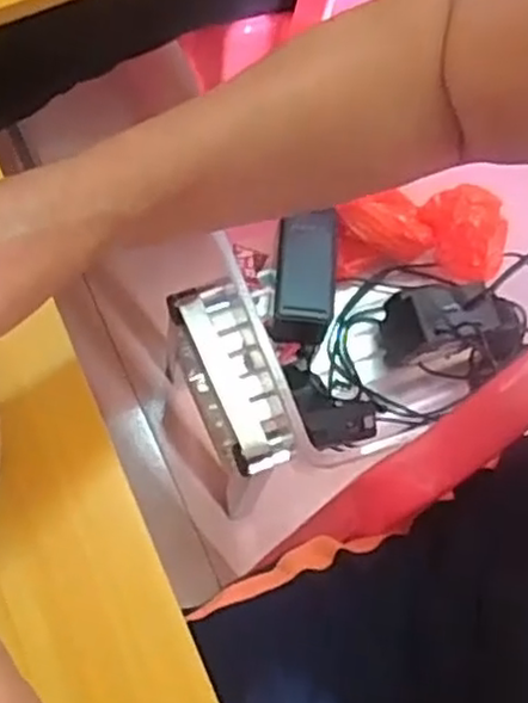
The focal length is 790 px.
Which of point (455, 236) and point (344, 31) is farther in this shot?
point (455, 236)

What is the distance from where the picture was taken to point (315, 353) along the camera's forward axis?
29.74 inches

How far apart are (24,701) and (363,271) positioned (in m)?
0.628

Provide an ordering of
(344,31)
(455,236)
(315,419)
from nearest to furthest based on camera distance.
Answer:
(344,31) → (315,419) → (455,236)

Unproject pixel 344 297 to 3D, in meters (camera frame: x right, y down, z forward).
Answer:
(0.076, -0.054, 0.824)

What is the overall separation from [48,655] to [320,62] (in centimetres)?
27.8

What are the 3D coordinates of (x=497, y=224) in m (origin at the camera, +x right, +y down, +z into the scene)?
(0.199, -0.111, 0.752)

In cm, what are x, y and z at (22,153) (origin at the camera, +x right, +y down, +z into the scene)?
(-29.9, -24.5, 94.2)

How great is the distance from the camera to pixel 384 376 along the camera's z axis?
2.550ft

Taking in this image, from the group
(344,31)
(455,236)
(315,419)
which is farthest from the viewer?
(455,236)

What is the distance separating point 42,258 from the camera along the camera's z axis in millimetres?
266

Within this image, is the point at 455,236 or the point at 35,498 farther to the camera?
the point at 455,236

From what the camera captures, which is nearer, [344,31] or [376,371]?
[344,31]

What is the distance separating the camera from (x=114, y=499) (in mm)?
364

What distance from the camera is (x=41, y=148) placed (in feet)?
3.345

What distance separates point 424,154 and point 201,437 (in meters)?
0.605

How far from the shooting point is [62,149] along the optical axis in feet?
3.394

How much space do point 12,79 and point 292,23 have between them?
32.9 cm

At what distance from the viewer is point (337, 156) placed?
1.180ft

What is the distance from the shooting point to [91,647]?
1.126ft

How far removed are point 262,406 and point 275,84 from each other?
0.443m

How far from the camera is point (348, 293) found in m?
0.818

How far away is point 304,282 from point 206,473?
310 millimetres
